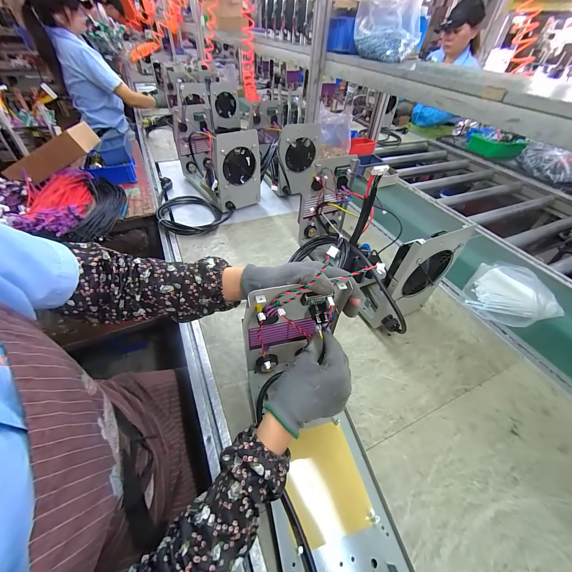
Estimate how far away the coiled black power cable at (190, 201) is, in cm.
87.0
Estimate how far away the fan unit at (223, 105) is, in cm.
135.8
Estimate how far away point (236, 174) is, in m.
0.792
